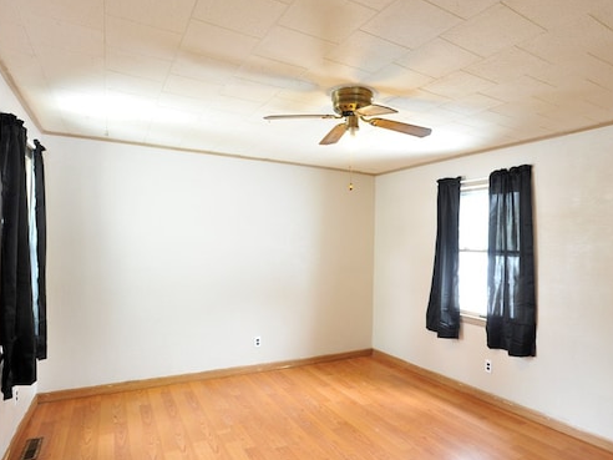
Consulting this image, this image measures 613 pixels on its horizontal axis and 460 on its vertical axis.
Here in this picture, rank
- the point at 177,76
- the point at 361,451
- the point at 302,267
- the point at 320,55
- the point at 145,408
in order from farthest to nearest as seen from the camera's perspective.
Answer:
the point at 302,267
the point at 145,408
the point at 361,451
the point at 177,76
the point at 320,55

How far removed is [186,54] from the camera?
2097 millimetres

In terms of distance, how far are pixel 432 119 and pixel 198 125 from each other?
1918mm

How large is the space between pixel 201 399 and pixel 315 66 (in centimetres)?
322

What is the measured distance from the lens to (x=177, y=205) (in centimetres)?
435

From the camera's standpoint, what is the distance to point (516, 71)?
2.06m

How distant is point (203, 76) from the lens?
2380 millimetres

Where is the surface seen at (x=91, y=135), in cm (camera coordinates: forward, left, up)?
(392, 200, 89)

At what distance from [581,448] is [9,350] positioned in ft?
12.9

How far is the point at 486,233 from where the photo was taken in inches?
156

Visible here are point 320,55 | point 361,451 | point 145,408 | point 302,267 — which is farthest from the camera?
point 302,267

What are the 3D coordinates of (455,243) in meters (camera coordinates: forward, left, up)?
(4.13, -1.61, -0.15)

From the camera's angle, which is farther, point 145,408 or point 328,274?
point 328,274

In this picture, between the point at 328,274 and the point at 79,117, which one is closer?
the point at 79,117

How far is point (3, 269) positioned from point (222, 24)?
6.15 feet

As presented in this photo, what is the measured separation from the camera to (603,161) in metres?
2.89

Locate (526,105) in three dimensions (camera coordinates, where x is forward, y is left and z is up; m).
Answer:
(2.55, -1.48, 0.84)

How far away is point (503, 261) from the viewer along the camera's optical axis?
354 cm

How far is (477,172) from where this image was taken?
3960 mm

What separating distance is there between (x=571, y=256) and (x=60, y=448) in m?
4.19

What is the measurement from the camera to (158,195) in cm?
428

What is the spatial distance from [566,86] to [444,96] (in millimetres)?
696

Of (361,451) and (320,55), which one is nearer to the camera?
(320,55)
